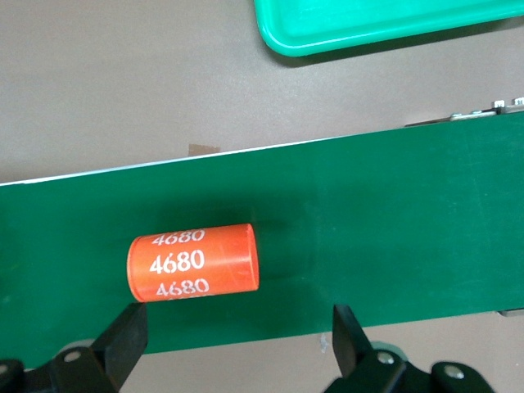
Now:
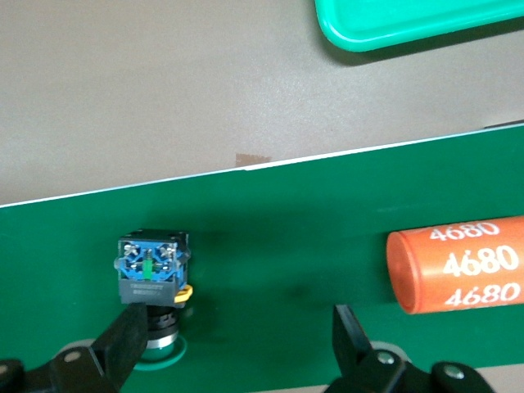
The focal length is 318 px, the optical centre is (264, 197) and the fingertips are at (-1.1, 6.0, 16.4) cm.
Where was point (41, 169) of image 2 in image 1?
[7, 154]
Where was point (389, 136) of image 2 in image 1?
[324, 131]
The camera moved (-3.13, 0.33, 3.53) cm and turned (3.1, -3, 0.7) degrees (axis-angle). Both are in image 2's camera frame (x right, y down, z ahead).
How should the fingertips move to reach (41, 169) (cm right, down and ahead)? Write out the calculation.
In image 1: (7, 154)
Lens distortion: small
Corrected for the turn = (7, 154) rotated by (-3.1, 3, -0.7) degrees = (34, 176)
Shift in x = 34 - 41 = -7 px, too small to triangulate
Depth by eye: about 27.5 cm
Right of the camera: about -19.5 cm
Down from the camera: about -2.5 cm
From the fingertips = (right, down, depth) - fingertips = (-19.5, -2.5, 27.5) - (-1.1, 6.0, 16.4) = (-18.4, -8.5, 11.1) cm
Between the fingers? no
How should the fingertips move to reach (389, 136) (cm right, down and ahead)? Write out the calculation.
In image 1: (324, 131)
Lens distortion: small
Corrected for the turn = (324, 131) rotated by (-3.1, 3, -0.7) degrees = (340, 147)
Shift in x = 340 - 389 = -49 px
Pixels from centre = 340 - 264 = 76 px
Depth = (focal length * move right - pixels from centre * move ahead) / shift = (318 * (-3.13) - 76 * 3.53) / (-49) = (-995.34 - 268.28) / (-49) = -1263.62 / (-49) = 25.8 cm
Right of the camera = (x - centre x) * depth / focal length = (389 - 264) * 25.8 / 318 = 10.1 cm
Down from the camera = (y - centre y) * depth / focal length = (136 - 197) * 25.8 / 318 = -4.9 cm
From the fingertips = (right, down, depth) - fingertips = (10.1, -4.9, 25.8) - (-1.1, 6.0, 16.4) = (11.2, -10.9, 9.4) cm
Between the fingers? no
